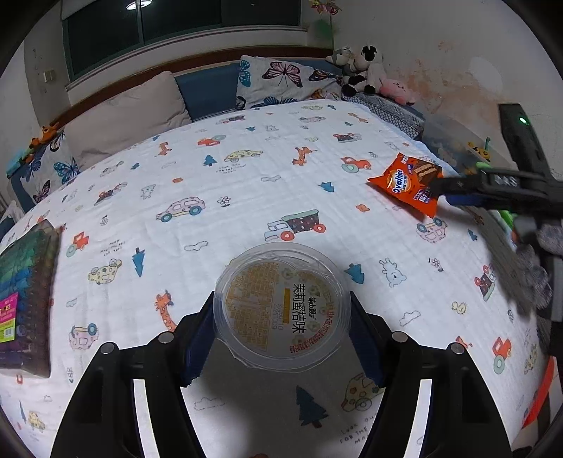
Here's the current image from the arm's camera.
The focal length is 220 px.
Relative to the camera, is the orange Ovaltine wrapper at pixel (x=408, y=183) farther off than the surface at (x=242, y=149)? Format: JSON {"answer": false}
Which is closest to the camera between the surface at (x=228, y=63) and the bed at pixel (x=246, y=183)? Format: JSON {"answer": "bed at pixel (x=246, y=183)"}
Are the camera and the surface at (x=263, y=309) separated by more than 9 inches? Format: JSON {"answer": false}
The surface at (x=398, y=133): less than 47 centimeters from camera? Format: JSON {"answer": true}
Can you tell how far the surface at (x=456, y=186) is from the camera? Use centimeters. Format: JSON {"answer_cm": 15.1}
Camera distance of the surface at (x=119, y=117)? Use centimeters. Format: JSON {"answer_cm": 61.2}
